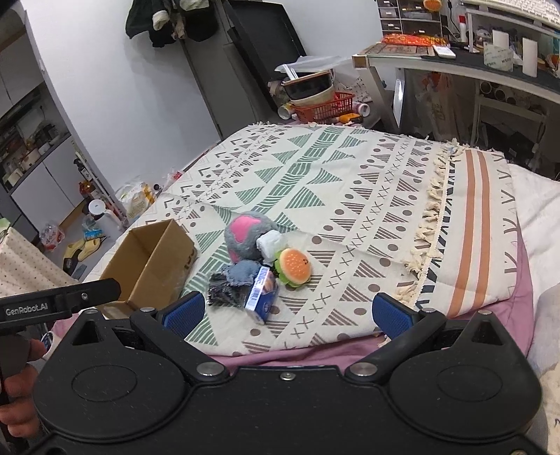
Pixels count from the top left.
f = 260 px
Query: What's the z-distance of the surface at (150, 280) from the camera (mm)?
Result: About 392mm.
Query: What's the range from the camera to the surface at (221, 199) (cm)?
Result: About 65.1cm.
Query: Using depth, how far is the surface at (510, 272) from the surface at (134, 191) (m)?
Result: About 1.643m.
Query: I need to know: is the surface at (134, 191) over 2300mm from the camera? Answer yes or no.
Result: No.
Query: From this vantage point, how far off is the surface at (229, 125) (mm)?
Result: About 1795mm.
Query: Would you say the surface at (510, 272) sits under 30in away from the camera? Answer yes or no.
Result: Yes.
